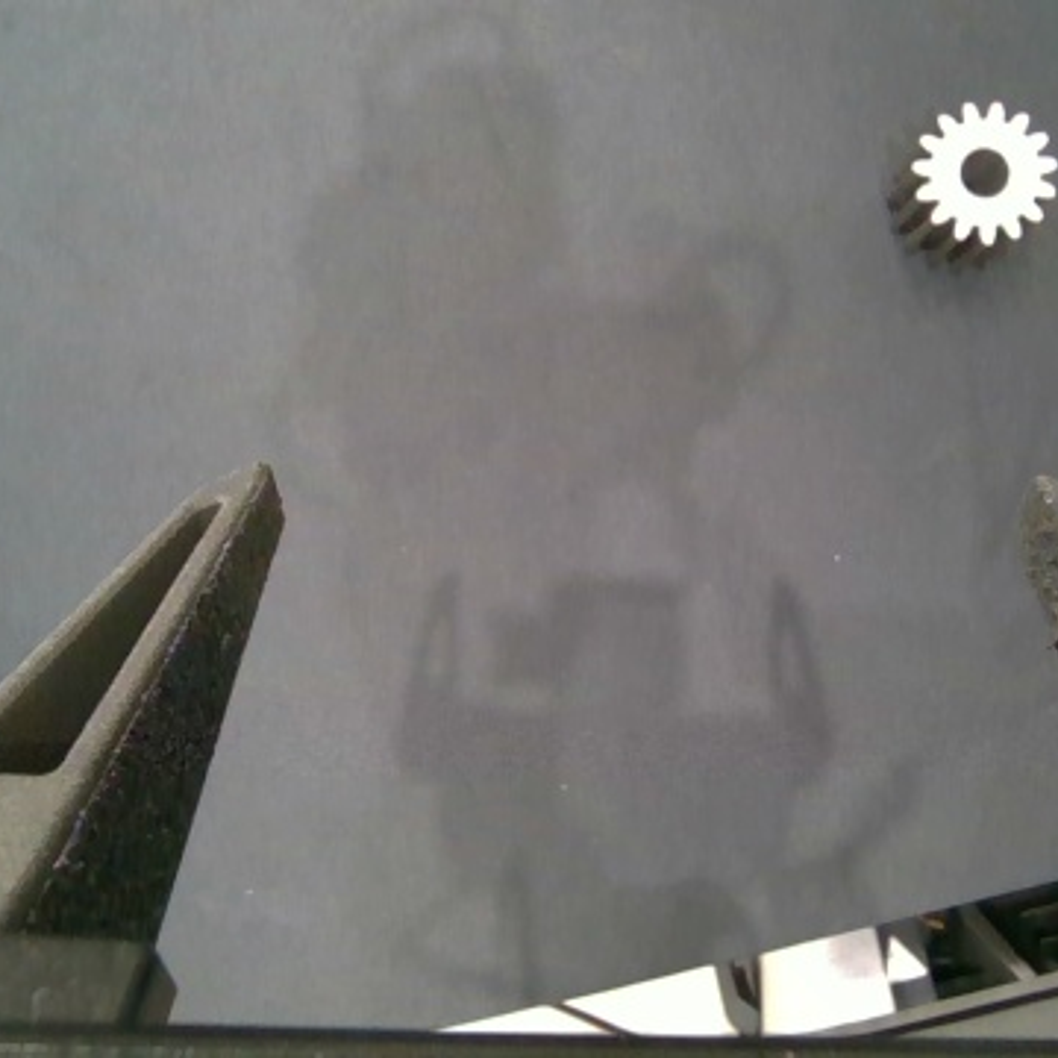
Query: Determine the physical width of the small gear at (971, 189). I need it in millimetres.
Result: about 39 mm
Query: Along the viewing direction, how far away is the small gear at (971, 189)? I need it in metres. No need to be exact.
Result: about 0.30 m
